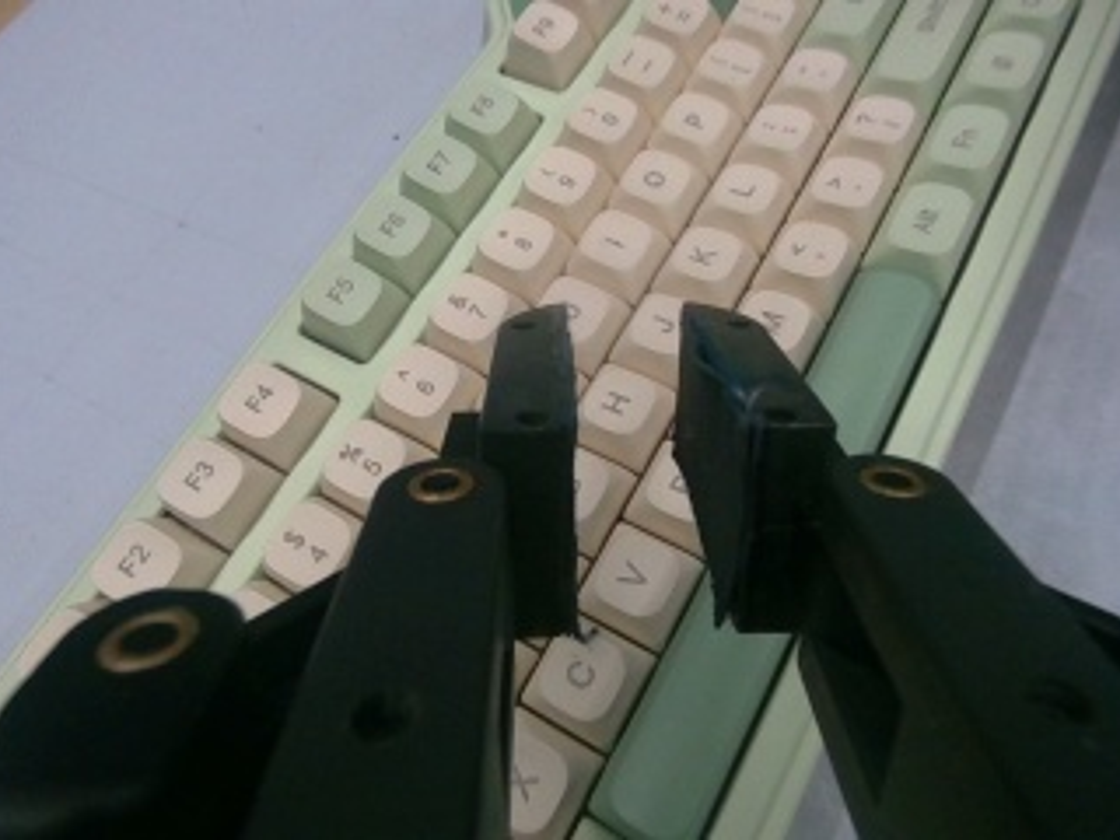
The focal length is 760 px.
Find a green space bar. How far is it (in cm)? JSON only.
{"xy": [663, 778], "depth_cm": 12.0}
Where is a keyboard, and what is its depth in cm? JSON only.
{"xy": [771, 159], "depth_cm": 16.9}
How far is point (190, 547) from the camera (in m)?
0.14
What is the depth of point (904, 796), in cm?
6.2
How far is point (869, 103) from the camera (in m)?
0.17
